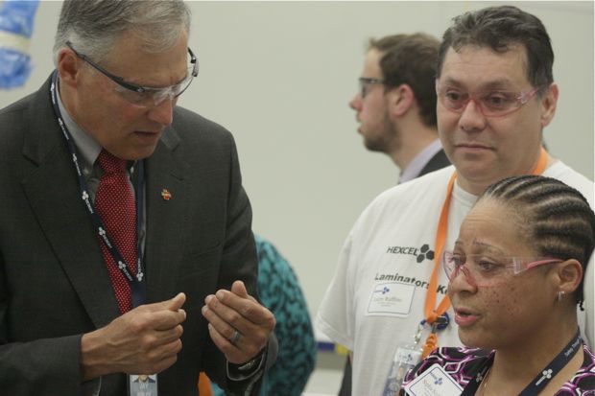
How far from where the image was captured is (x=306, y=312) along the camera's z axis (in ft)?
11.5

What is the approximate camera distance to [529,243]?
2104 mm

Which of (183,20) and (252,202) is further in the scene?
(252,202)

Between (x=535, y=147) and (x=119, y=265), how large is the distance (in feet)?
3.73

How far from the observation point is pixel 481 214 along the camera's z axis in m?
2.18

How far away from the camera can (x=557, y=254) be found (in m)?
2.10

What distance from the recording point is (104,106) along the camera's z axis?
235 cm

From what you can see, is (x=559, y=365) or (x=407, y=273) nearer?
(x=559, y=365)

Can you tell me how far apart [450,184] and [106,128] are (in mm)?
996

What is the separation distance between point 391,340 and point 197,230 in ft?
1.97

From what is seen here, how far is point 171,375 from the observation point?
8.36 ft

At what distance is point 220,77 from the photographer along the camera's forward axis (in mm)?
5676

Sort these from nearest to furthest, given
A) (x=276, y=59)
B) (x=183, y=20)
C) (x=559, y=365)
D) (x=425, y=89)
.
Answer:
1. (x=559, y=365)
2. (x=183, y=20)
3. (x=425, y=89)
4. (x=276, y=59)

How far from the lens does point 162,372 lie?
2537mm

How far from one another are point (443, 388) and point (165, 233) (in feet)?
2.61

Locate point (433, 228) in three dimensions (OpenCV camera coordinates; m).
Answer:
(0.38, 0.09, 2.77)

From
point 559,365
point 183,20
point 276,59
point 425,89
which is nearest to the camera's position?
point 559,365

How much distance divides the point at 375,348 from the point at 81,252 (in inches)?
33.3

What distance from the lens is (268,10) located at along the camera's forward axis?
222 inches

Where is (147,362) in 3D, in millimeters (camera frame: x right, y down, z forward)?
(-338, 371, 2240)

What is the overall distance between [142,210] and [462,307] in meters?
0.86

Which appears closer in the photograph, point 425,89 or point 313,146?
point 425,89

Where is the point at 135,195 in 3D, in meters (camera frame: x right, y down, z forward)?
(-0.41, -0.01, 2.52)
